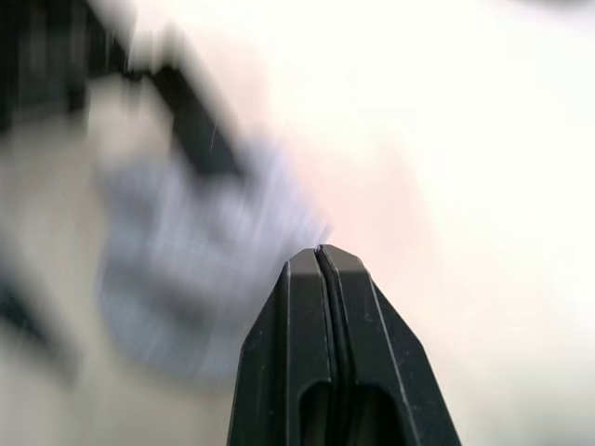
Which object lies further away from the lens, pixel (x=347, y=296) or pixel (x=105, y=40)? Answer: pixel (x=105, y=40)
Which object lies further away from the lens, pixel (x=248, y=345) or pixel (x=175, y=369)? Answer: pixel (x=175, y=369)
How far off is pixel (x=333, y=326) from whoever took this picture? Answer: 6.3 cm
